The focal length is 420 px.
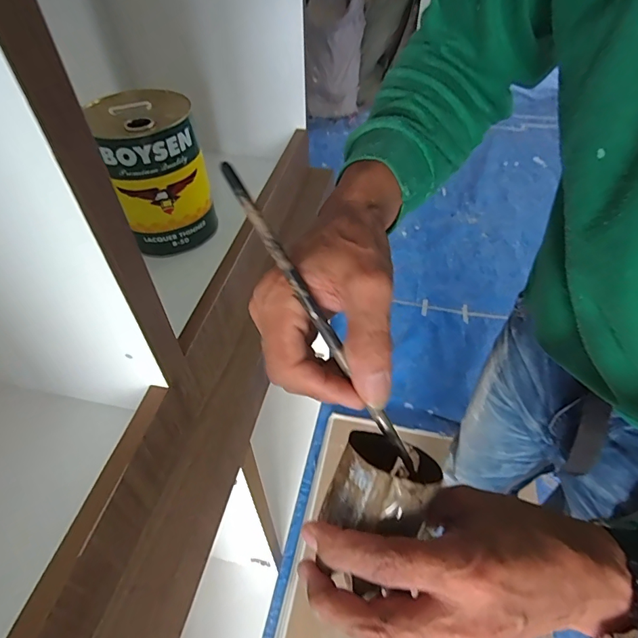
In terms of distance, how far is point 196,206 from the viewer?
680 mm

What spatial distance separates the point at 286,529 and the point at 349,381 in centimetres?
110.6

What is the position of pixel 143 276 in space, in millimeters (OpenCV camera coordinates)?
(-169, -41, 409)

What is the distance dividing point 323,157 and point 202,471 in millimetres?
2547

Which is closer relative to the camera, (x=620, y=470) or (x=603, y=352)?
(x=603, y=352)

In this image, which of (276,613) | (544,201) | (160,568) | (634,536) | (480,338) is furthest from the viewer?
(544,201)

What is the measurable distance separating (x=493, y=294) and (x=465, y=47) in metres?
1.565

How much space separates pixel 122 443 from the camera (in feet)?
1.356

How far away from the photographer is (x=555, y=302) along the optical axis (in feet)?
1.272

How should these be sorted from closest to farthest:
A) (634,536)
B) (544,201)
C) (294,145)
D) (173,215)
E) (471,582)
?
(471,582) → (634,536) → (173,215) → (294,145) → (544,201)

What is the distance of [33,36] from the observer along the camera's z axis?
226 mm

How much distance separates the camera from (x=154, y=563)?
1.423ft

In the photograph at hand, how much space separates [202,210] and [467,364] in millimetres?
1203

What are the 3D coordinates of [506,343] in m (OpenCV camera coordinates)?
(0.261, 0.033, 0.591)

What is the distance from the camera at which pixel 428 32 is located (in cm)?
34.5

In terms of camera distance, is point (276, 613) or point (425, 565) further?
point (276, 613)

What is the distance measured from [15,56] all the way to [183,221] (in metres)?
0.452

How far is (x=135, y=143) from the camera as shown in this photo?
0.570 m

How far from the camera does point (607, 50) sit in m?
0.214

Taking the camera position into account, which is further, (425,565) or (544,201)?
(544,201)

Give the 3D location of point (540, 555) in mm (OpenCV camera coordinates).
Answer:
(116, 124, 222)

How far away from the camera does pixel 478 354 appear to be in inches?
62.44

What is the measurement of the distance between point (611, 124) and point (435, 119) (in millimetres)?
125
